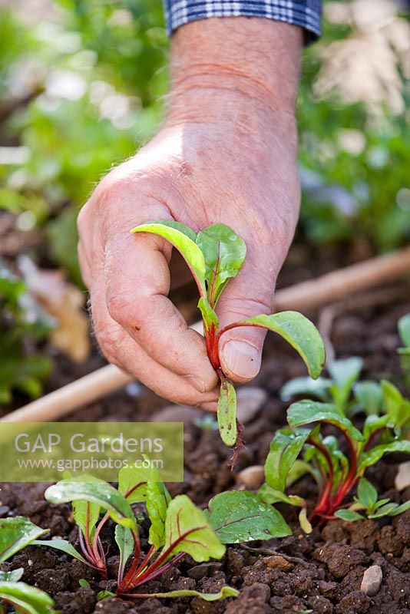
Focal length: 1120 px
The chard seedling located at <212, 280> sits 0.56 m from the camera.
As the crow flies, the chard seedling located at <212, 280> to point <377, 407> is 0.18 m.
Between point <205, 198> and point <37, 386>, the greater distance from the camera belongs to point <37, 386>.
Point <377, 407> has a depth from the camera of 0.70 m.
